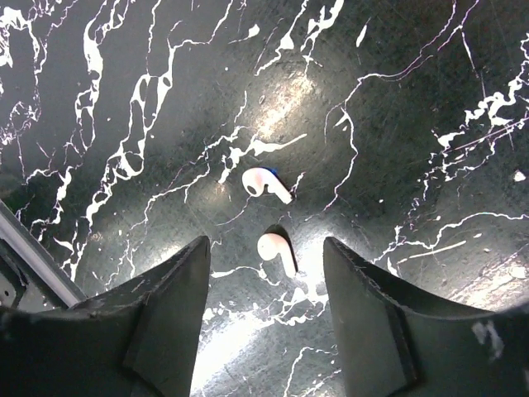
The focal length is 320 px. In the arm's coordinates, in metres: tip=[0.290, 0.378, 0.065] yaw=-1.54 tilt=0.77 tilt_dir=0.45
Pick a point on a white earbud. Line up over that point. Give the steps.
White earbud: at (267, 181)
Where the gripper would land: (296, 219)
Gap right in the picture ≈ -0.016 m
Gap up in the picture ≈ 0.024 m
Picture right, in the arm's axes = (cos(yaw), sin(yaw)) = (cos(-1.54), sin(-1.54)) = (0.031, -1.000)
Picture up, in the arm's axes = (-sin(yaw), cos(yaw)) = (1.000, 0.031)
Move = gap right · picture right + gap up · picture up = -0.016 · (0.031, -1.000) + 0.024 · (1.000, 0.031) = (0.024, 0.017) m
New position = tip + move = (0.290, 0.378) + (0.024, 0.017) = (0.314, 0.395) m
Distance to move = √(0.024² + 0.017²) = 0.029 m
Lined up already (within 0.02 m)? 0.029 ≥ 0.02, so no
